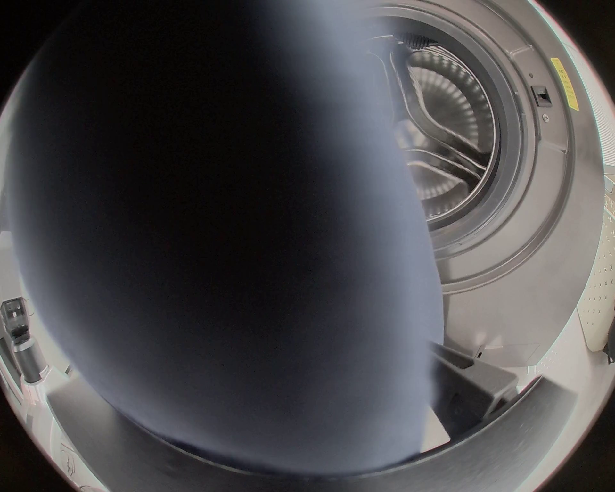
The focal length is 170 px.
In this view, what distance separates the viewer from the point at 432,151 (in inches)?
12.26

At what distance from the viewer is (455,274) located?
0.564 feet

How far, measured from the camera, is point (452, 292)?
0.181 metres

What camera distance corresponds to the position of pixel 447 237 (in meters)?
0.162

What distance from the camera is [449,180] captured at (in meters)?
0.321

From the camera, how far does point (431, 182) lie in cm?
35.3
